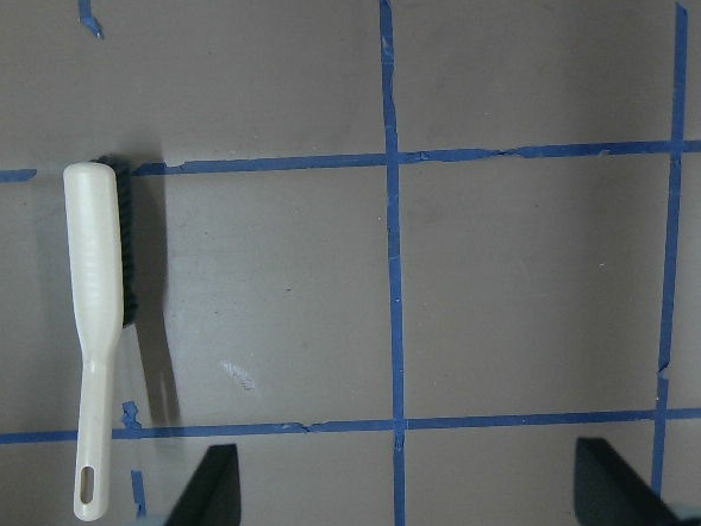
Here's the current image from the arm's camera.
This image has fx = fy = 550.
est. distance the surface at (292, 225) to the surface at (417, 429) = 217 mm.
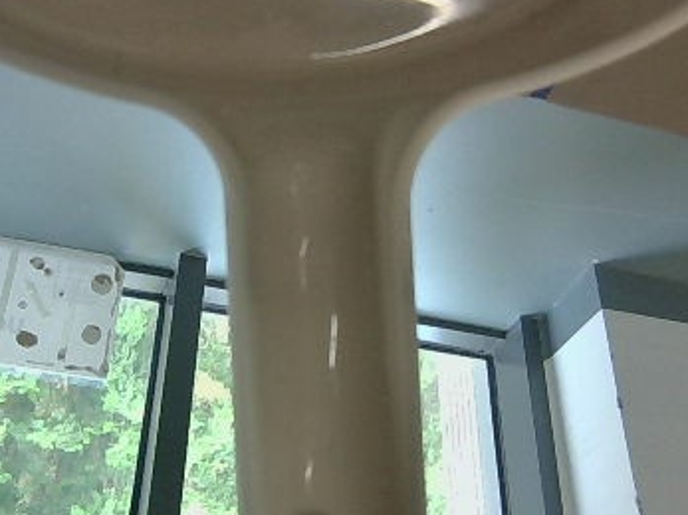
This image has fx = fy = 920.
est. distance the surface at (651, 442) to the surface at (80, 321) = 1184 mm.
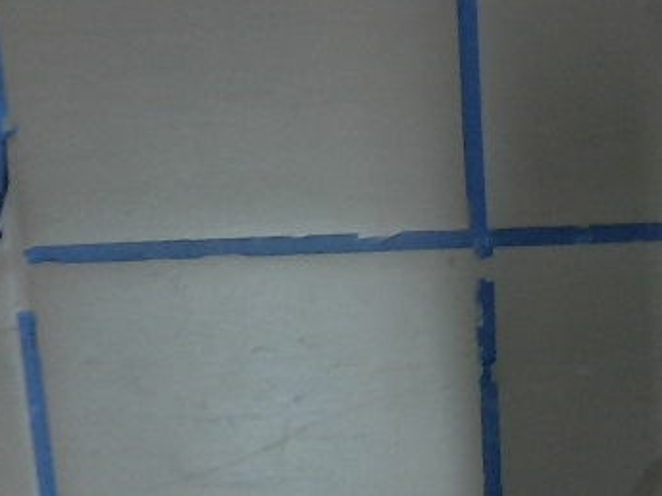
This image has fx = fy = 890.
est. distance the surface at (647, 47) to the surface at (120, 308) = 309 mm.
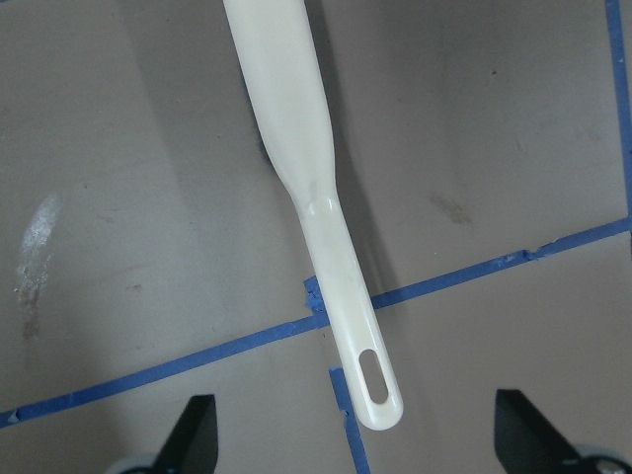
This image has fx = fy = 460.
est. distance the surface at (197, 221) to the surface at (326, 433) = 177 mm.
